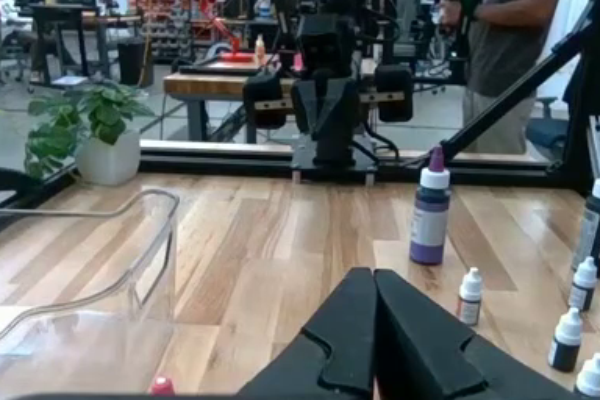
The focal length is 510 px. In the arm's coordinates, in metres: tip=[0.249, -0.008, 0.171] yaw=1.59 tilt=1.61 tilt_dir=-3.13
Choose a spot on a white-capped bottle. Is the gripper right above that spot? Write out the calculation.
White-capped bottle: at (564, 352)
Spot straight below the gripper: below the image
Gap right in the image ≈ 0.173 m
Gap up in the image ≈ 0.234 m
Image right, in the arm's axes = (cos(yaw), sin(yaw)) = (cos(1.59), sin(1.59)) = (-0.019, 1.000)
Image up, in the arm's axes = (-sin(yaw), cos(yaw)) = (-1.000, -0.019)
Move = gap right · image right + gap up · image up = 0.173 · (-0.019, 1.000) + 0.234 · (-1.000, -0.019) = (-0.237, 0.169) m
Goal = tip + move = (0.249, -0.008) + (-0.237, 0.169) = (0.012, 0.161) m
Length of the move = √((-0.237)² + 0.169²) = 0.291 m
Lined up (within 0.02 m)? 0.291 ≥ 0.02, so no
